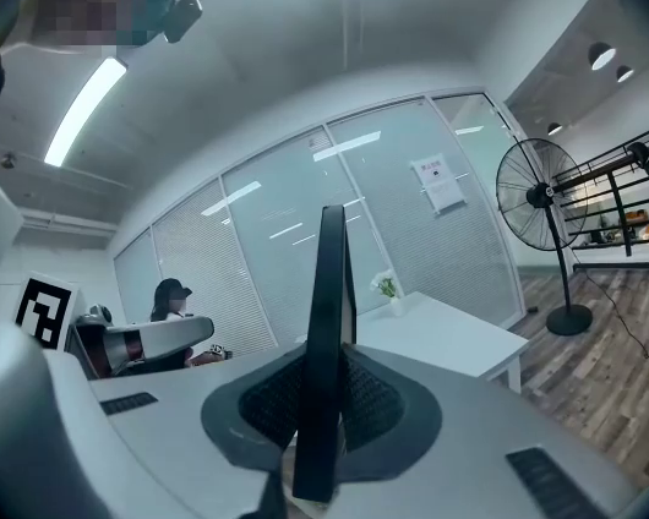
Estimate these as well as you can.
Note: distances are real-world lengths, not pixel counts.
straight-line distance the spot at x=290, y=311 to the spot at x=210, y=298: 2.6 feet.
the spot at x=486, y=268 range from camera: 4.2 feet.
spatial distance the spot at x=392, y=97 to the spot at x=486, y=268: 5.9 feet.
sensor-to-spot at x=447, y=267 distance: 4.3 feet.
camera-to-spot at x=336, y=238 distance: 0.4 feet.
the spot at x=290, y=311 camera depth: 4.8 feet.
